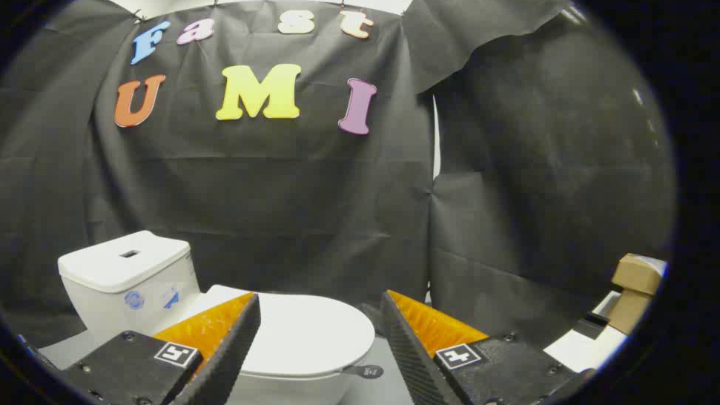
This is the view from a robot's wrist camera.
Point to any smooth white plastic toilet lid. (305, 336)
